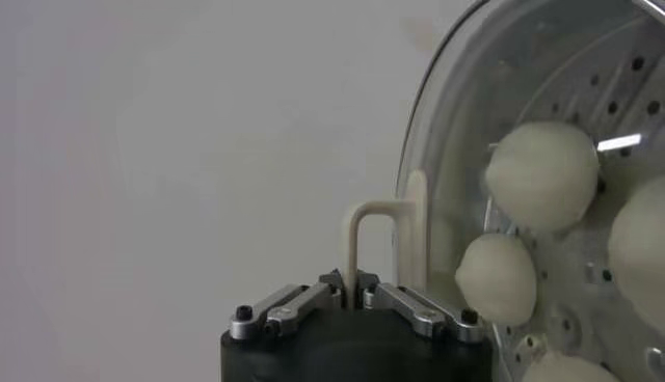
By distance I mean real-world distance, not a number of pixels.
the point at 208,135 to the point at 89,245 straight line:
23.3cm
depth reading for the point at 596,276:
21.3cm
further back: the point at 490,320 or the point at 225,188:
The point at 225,188
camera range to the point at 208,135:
50.6cm
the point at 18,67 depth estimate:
50.0cm
